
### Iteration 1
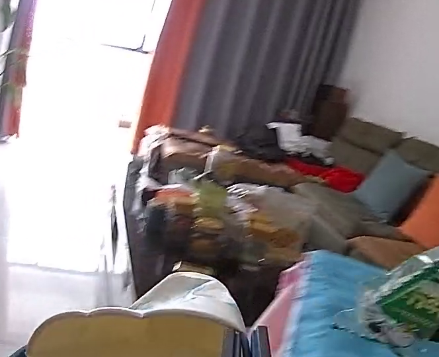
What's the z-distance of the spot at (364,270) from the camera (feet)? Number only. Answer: 1.6
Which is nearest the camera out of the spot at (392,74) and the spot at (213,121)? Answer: spot at (392,74)
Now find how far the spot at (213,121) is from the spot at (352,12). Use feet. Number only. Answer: 6.2

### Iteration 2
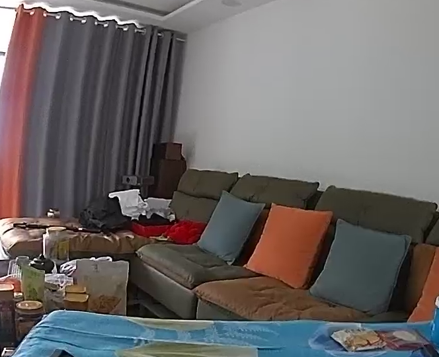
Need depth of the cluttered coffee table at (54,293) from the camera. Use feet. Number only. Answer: 3.7
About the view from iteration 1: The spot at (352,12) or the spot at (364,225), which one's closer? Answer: spot at (364,225)
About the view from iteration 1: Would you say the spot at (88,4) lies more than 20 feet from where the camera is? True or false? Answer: False
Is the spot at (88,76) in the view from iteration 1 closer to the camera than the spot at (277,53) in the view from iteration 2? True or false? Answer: False
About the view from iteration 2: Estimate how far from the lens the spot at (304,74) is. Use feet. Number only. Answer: 9.3
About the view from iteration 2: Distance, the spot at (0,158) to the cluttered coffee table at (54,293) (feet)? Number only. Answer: 9.0
